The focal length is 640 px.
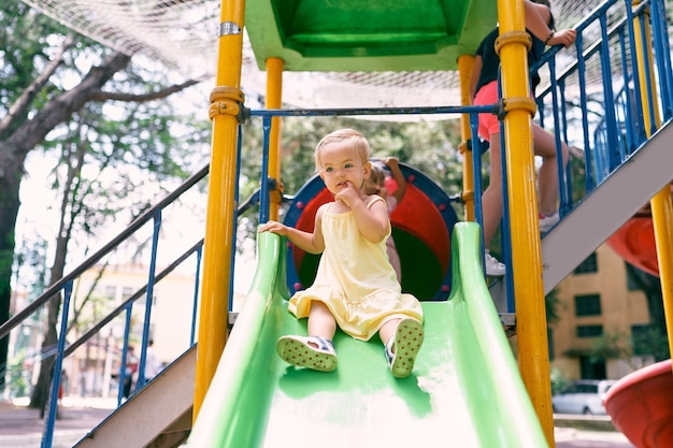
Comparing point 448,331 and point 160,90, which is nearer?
point 448,331

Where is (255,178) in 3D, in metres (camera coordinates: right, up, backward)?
(-1.84, 1.02, -14.57)

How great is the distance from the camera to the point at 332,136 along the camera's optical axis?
2824 millimetres

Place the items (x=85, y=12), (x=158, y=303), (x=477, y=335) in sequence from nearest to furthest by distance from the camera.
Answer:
1. (x=477, y=335)
2. (x=85, y=12)
3. (x=158, y=303)

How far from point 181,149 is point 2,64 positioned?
157 inches

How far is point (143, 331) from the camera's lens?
3512 millimetres

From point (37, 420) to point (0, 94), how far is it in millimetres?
6632

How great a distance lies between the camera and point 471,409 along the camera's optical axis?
2021mm

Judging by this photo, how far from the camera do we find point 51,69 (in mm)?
12328

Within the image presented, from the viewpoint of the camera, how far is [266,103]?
4.57 m

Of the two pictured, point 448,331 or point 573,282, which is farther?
point 573,282

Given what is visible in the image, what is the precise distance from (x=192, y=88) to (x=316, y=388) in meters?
13.6

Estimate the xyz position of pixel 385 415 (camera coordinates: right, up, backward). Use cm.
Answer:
(15, -60, -201)

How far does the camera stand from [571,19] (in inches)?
232

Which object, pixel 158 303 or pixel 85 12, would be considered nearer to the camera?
pixel 85 12

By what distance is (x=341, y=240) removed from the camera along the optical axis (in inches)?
111

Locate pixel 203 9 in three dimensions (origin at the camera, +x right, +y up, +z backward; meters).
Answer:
(-1.08, 1.75, -5.23)

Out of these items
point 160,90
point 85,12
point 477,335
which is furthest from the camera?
point 160,90

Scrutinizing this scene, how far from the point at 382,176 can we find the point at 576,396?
2580cm

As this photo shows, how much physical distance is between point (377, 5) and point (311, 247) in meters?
2.41

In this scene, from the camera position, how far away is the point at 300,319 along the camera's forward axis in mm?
2623

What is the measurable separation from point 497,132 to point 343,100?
10.2 feet

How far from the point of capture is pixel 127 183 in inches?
569
